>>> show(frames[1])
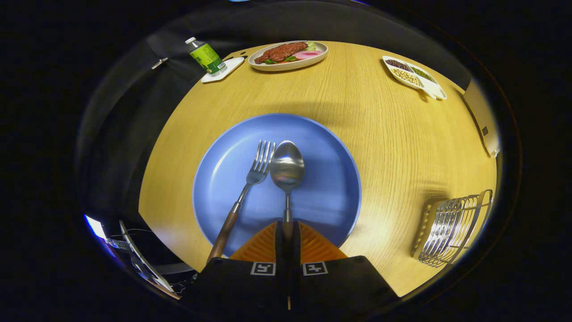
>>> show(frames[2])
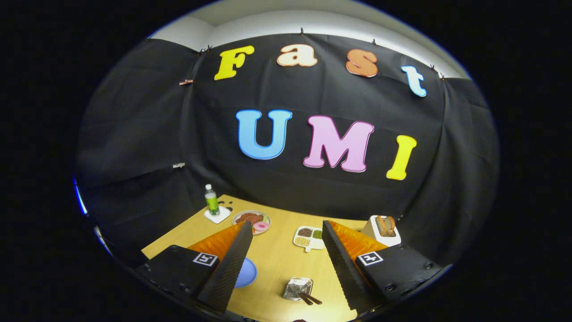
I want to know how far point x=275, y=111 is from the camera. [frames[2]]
It's 71.9 centimetres away.
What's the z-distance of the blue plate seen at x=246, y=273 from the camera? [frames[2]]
37.4 centimetres, roughly.
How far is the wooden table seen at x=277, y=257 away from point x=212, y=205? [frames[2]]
roughly 44.7 centimetres
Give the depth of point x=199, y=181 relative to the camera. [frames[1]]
Maybe 17.7 centimetres.
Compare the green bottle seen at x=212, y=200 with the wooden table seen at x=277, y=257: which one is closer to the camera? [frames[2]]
The wooden table is nearer the lens.
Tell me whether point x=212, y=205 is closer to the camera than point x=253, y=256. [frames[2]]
No.
